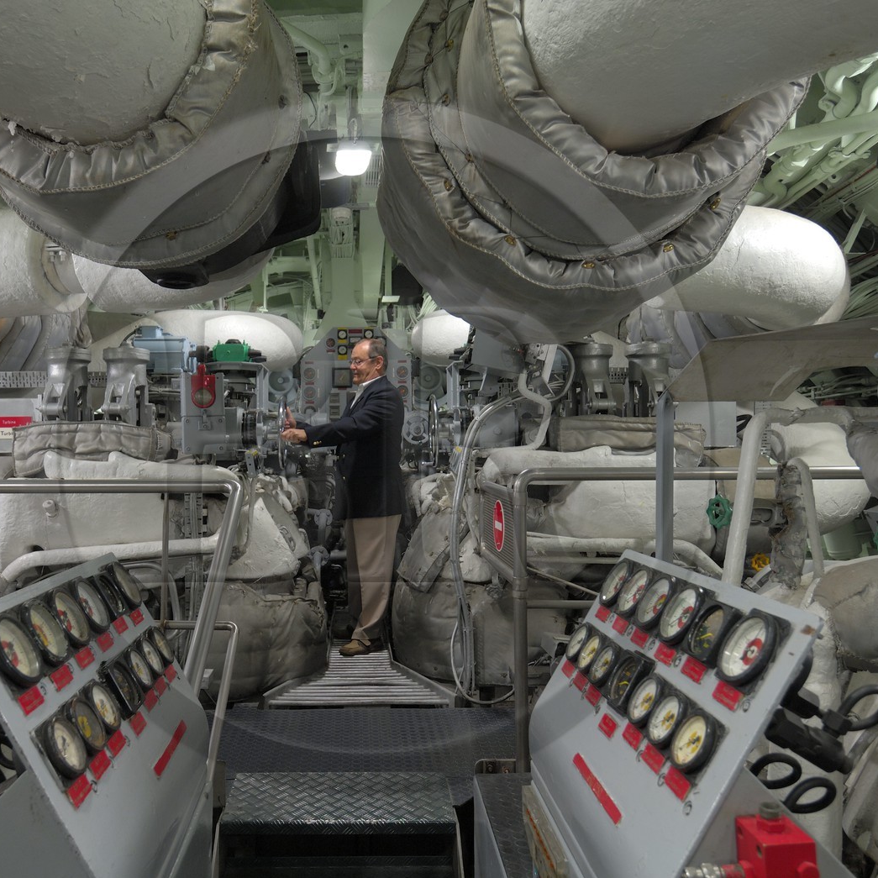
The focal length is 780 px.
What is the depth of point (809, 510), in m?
2.382
